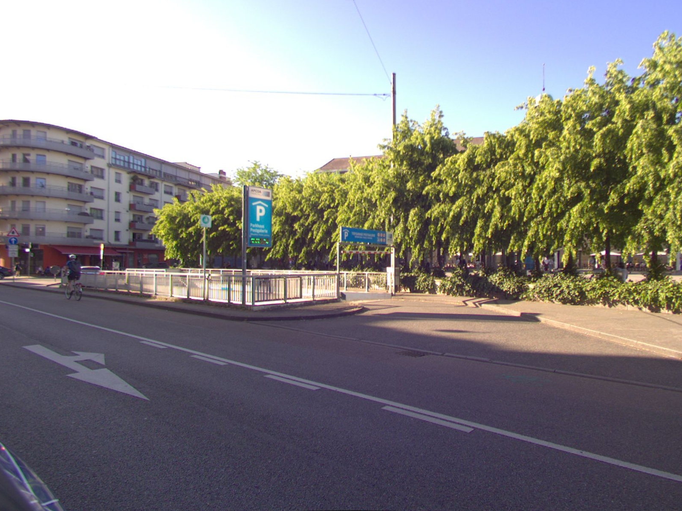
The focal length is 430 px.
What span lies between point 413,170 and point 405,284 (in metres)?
5.49

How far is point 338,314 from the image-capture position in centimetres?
1270

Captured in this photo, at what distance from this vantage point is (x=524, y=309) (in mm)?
13021

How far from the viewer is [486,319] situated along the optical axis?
11823 millimetres

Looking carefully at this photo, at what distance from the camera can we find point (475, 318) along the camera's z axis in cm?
1183

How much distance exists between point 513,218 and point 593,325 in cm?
590

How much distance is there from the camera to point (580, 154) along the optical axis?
13.1 m

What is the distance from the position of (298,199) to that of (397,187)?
9.87m

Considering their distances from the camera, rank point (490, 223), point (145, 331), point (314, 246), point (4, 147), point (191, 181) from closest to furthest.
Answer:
point (145, 331) → point (490, 223) → point (314, 246) → point (4, 147) → point (191, 181)

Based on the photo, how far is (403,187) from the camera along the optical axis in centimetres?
2001

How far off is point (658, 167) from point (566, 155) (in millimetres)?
2418

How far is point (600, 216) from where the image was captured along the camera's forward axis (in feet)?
40.5

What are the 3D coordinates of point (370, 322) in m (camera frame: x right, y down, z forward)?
(0.81, 1.78, 11.61)

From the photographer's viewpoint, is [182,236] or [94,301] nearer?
[94,301]

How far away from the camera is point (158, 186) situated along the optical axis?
71352mm

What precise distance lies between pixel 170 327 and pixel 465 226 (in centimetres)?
1161

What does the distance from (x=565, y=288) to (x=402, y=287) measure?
8.76m

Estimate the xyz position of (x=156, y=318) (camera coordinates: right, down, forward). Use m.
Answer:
(-5.40, 1.81, 12.65)

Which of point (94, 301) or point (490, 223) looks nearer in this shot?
point (490, 223)

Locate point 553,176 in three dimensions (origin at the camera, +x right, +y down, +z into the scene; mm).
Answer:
(6942, -2506, 13631)

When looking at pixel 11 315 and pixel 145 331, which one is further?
pixel 11 315

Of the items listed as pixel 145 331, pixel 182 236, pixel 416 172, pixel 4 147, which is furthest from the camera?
pixel 4 147

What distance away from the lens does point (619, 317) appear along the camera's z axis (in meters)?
10.9
